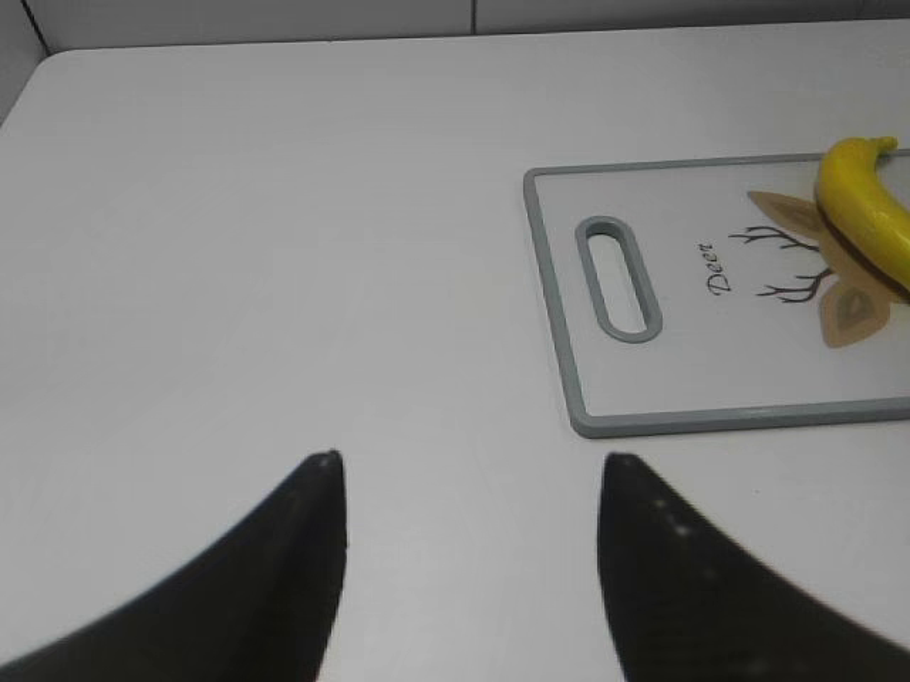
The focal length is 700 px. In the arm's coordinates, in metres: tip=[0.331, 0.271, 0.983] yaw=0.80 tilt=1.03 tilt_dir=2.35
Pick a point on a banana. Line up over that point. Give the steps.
Banana: pixel (863, 212)
Spot straight below the gripper: below the image
Error right in the image ≈ 0.260 m
Error up in the image ≈ 0.288 m
Image right, in the arm's axes = (cos(yaw), sin(yaw)) = (cos(0.80), sin(0.80)) = (0.697, 0.717)
Image up, in the arm's axes = (-sin(yaw), cos(yaw)) = (-0.717, 0.697)
Move = error right * image right + error up * image up = 0.260 * (0.697, 0.717) + 0.288 * (-0.717, 0.697) = (-0.025, 0.387) m
Goal = tip + move = (0.331, 0.271) + (-0.025, 0.387) = (0.306, 0.658) m
Length of the move = sqrt((-0.025)^2 + 0.387^2) = 0.388 m
Lined up before the move (within 0.02 m)? 0.388 >= 0.02, so no
